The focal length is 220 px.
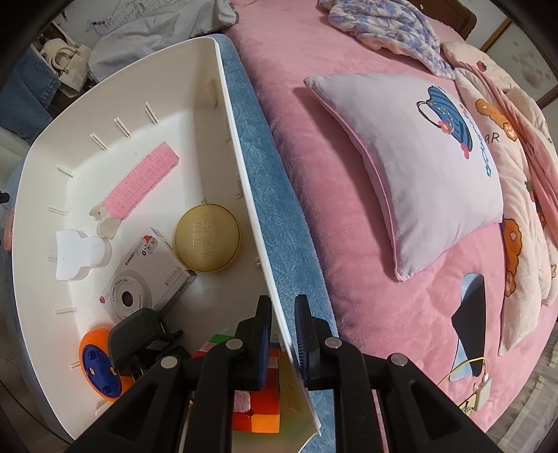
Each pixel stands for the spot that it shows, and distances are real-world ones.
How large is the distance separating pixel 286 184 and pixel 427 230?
0.750 ft

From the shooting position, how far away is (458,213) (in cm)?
25.3

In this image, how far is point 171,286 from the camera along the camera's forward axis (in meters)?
0.145

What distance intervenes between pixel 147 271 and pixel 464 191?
1.364 ft

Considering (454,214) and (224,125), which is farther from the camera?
(454,214)

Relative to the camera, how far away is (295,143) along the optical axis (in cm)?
34.1

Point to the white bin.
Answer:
[241, 181]

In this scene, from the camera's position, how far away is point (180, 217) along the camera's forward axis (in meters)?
0.170

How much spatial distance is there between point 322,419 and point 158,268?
199 mm

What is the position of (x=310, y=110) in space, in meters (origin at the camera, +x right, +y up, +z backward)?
(0.051, 0.251, -0.337)

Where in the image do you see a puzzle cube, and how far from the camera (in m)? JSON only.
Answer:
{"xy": [258, 408], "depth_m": 0.103}

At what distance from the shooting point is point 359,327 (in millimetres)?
320

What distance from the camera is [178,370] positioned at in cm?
6.1

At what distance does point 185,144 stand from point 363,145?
0.246m

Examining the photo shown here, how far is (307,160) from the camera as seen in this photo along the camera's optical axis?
337mm

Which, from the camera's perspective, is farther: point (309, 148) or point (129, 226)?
point (309, 148)

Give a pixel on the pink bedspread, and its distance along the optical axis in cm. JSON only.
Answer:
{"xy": [314, 70], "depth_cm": 35.1}

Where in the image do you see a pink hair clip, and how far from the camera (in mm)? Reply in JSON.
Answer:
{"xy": [140, 181], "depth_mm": 156}

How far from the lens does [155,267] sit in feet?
0.477

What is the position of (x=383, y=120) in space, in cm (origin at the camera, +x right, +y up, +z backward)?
(14.8, 18.4, -25.1)

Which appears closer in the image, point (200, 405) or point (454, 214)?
point (200, 405)
